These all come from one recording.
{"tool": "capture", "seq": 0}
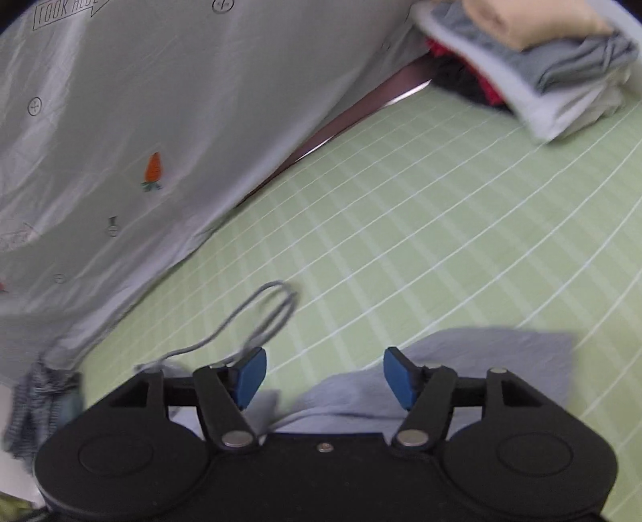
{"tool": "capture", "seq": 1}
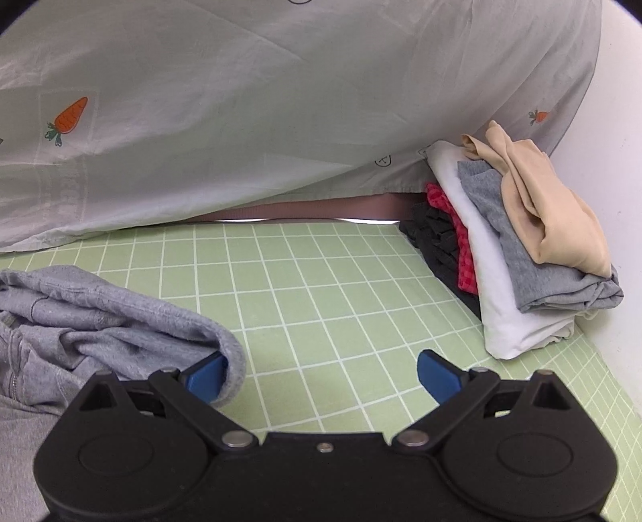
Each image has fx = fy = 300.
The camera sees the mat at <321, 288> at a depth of 322 mm.
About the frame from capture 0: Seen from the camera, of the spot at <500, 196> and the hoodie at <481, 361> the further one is the spot at <500, 196>.
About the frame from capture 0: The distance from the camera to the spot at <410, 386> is 94 mm.
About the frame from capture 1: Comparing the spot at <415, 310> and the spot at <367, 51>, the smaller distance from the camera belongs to the spot at <367, 51>.
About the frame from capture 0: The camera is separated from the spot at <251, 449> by 51 mm.
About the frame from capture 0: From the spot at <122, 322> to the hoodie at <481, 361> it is 629 mm.
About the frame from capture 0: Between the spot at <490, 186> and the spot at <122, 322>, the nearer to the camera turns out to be the spot at <490, 186>.
